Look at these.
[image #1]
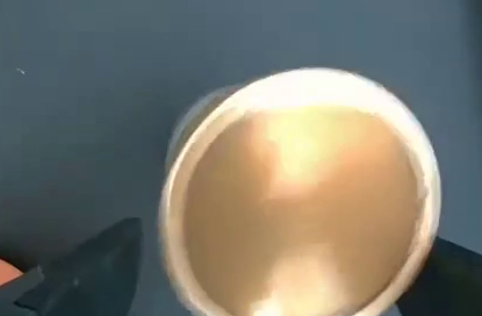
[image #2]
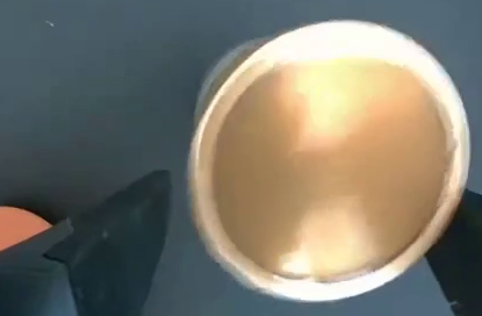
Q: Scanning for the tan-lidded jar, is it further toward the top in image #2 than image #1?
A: yes
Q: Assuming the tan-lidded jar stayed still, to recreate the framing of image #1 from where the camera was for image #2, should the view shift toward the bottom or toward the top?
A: toward the top
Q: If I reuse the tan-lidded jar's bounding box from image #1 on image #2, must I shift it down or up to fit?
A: up
